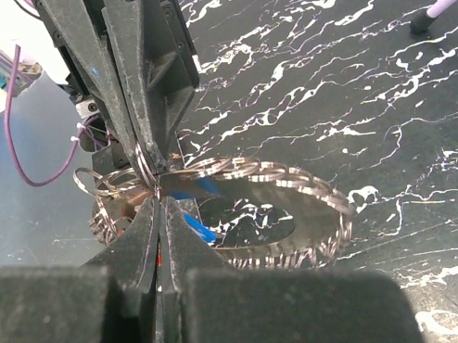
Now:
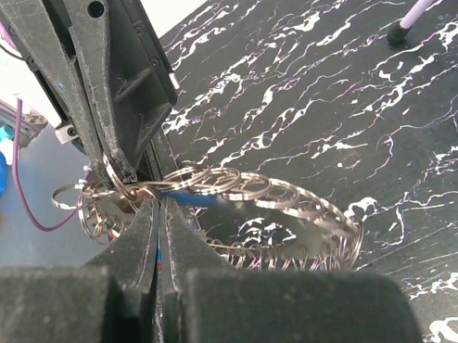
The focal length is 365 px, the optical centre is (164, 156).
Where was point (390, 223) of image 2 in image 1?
[389, 214]
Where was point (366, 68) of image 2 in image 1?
[384, 54]
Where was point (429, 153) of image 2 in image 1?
[437, 149]
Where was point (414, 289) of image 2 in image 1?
[404, 280]
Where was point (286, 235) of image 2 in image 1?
[283, 214]
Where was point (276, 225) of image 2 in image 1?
[273, 204]
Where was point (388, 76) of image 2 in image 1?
[406, 65]
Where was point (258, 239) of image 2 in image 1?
[253, 216]
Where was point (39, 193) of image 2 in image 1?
[27, 145]
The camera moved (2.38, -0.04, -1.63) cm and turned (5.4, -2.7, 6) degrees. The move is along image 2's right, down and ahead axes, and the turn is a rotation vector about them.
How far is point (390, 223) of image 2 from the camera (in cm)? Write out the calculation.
Match in image 1: (389, 214)
Lens distortion: small
With the camera's turn undone = (389, 214) rotated by (-5.4, 2.7, -6) degrees = (425, 226)
Parallax in x = 425 − 390 = 35 px
Pixels from centre = 425 − 164 = 261 px
Depth = (focal length × move right − pixels from centre × move ahead) ÷ parallax = (365 × 2.38 − 261 × (-1.63)) ÷ 35 = (868.7 − (-425.43)) ÷ 35 = 1294.13 ÷ 35 = 37.0 cm
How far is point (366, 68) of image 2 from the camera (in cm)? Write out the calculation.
Match in image 1: (384, 54)
Lens distortion: small
With the camera's turn undone = (384, 54) rotated by (-5.4, 2.7, -6) degrees = (392, 65)
Parallax in x = 392 − 366 = 26 px
Pixels from centre = 392 − 164 = 228 px
Depth = (focal length × move right − pixels from centre × move ahead) ÷ parallax = (365 × 2.38 − 228 × (-1.63)) ÷ 26 = (868.7 − (-371.64)) ÷ 26 = 1240.34 ÷ 26 = 47.7 cm
